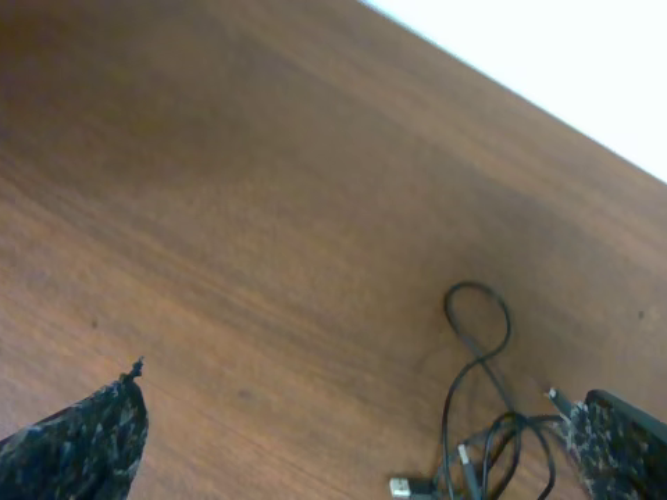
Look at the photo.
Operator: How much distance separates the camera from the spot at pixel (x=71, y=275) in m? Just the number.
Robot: 0.340
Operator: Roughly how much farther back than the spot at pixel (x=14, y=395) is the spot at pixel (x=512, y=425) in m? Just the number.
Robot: 0.054
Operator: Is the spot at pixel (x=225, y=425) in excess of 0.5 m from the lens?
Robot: no
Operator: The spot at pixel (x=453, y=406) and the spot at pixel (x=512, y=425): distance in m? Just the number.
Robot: 0.052
